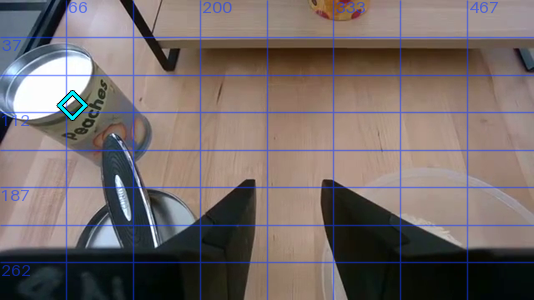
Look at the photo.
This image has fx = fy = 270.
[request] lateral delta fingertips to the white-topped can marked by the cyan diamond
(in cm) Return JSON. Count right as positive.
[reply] {"right_cm": -14.6}
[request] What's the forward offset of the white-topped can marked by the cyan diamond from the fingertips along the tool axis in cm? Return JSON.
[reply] {"estimate_cm": 8.6}
